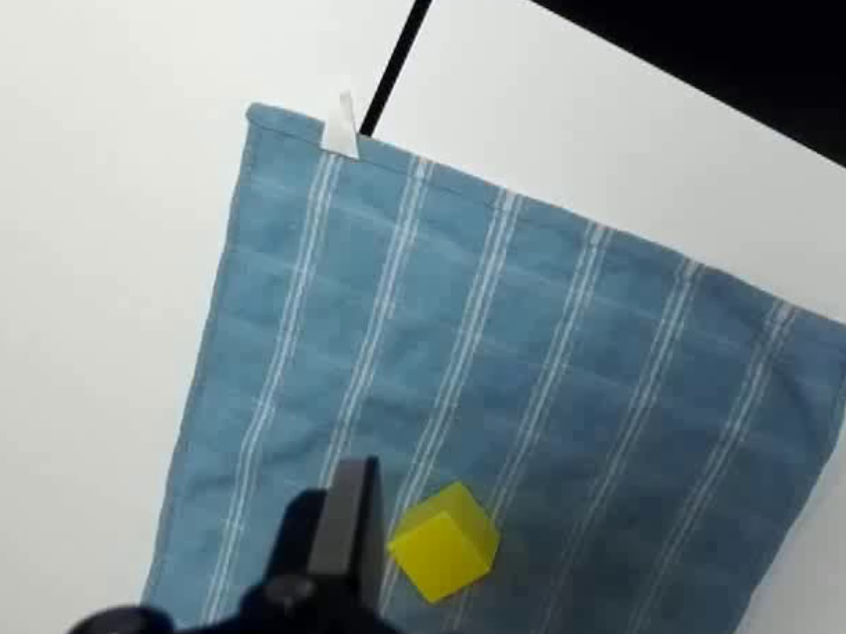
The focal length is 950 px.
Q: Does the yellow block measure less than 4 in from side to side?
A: yes
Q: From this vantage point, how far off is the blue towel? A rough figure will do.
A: about 24 in
